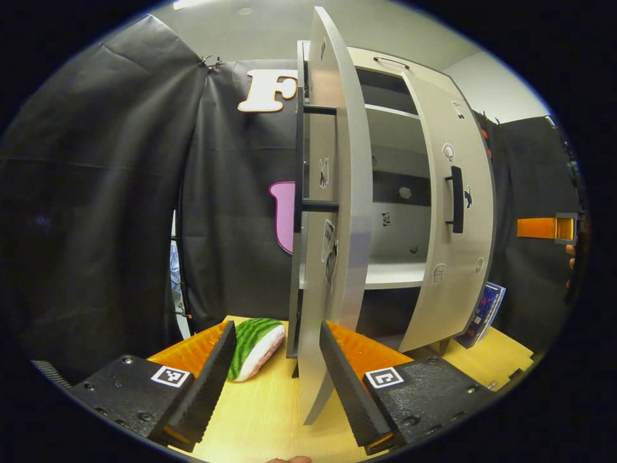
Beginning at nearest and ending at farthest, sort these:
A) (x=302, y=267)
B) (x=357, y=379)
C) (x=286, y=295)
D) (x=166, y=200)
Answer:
(x=357, y=379)
(x=302, y=267)
(x=166, y=200)
(x=286, y=295)

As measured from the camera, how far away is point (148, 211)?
1.526 ft

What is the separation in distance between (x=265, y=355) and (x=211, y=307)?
38.9 cm

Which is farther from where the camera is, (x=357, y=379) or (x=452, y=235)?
(x=452, y=235)

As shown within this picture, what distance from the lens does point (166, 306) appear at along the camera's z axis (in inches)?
21.97

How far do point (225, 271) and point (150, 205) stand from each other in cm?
39.4

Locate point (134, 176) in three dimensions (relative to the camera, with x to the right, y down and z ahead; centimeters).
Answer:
(-46.8, -17.8, 39.2)

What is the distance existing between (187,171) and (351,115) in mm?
669

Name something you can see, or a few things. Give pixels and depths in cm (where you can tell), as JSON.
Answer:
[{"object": "watermelon-slice toy", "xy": [255, 347], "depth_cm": 42.1}, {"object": "wooden bench", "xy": [263, 411]}]

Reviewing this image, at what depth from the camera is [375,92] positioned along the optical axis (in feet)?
1.64

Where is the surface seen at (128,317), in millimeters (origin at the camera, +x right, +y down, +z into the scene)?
(-516, 292, 374)

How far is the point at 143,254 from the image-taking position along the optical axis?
1.498ft

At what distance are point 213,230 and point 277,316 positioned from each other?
460mm

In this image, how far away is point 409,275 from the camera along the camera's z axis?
0.42 meters

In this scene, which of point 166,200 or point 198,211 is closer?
point 166,200

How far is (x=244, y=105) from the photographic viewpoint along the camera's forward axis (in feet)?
2.12

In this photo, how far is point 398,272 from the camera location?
1.497 feet

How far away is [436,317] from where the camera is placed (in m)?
0.29
